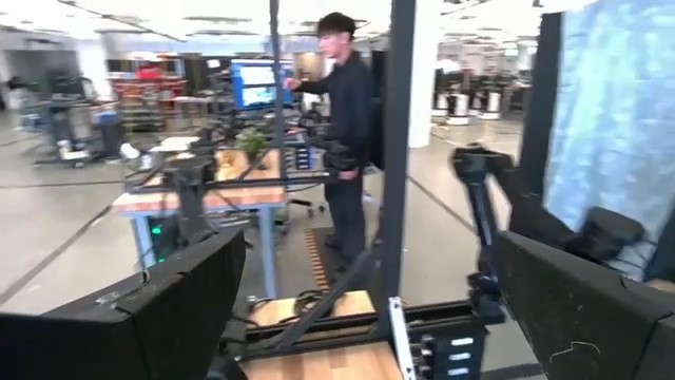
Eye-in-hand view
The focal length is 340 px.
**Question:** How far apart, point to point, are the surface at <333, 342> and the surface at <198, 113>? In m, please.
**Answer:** 4.70

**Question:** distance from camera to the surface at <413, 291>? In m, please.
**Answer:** 2.34

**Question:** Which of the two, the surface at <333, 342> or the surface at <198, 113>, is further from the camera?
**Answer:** surface at <198, 113>

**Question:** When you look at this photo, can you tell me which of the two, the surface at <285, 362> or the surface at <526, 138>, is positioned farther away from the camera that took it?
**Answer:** surface at <526, 138>

